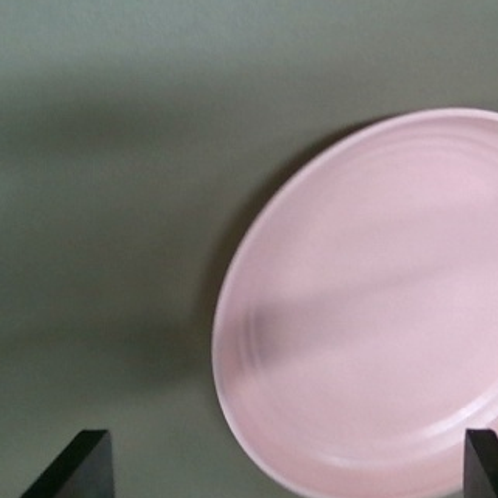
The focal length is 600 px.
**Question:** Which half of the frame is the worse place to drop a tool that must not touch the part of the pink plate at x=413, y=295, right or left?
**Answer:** right

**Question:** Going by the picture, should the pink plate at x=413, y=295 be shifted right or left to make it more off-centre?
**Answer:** right

